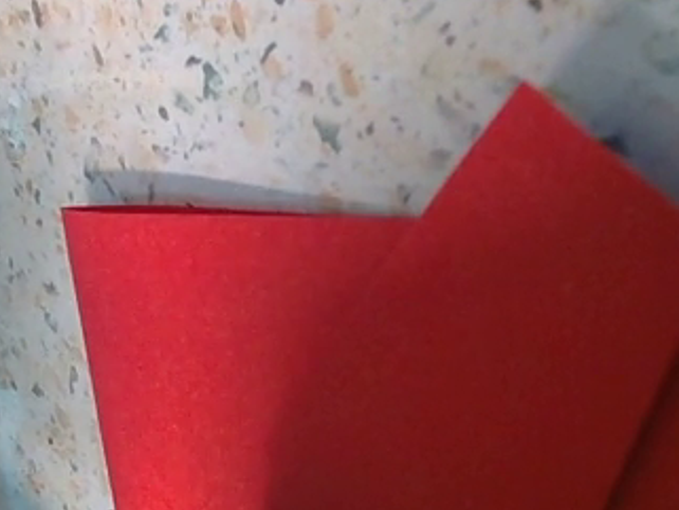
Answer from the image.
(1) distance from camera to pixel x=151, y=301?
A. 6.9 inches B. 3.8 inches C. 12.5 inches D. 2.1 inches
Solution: B
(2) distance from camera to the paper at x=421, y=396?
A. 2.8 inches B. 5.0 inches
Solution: A
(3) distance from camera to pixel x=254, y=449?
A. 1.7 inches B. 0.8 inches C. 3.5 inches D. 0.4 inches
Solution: C
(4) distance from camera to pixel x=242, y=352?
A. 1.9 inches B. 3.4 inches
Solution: B
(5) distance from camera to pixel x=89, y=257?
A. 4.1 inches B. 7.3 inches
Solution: A
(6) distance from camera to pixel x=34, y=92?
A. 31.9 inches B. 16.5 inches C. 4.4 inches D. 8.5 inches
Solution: C
